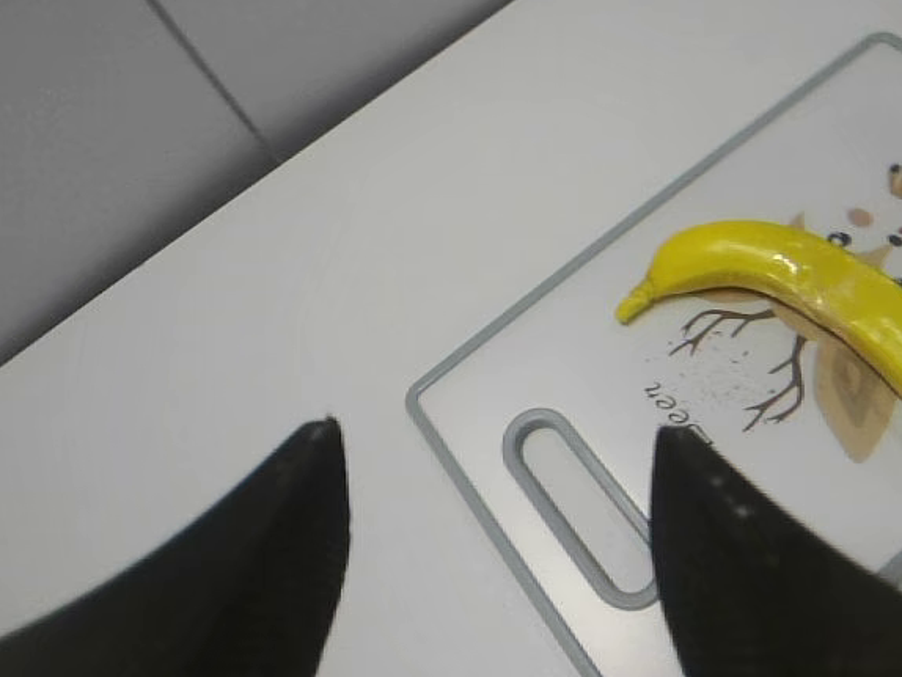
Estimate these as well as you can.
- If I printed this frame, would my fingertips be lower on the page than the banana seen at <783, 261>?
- yes
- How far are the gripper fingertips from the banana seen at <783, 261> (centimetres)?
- 30.4 centimetres
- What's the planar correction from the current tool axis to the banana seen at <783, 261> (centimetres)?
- 14.5 centimetres right; 5.5 centimetres down
